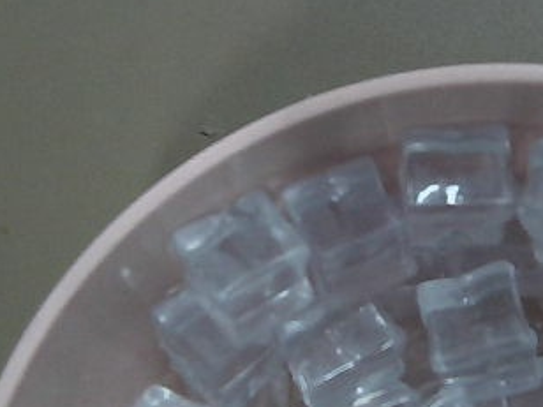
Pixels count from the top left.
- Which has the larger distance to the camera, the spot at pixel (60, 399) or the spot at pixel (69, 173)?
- The spot at pixel (69, 173)
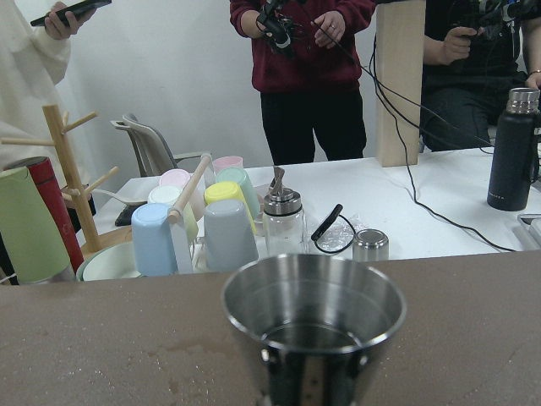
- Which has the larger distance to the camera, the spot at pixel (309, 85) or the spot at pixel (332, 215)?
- The spot at pixel (309, 85)
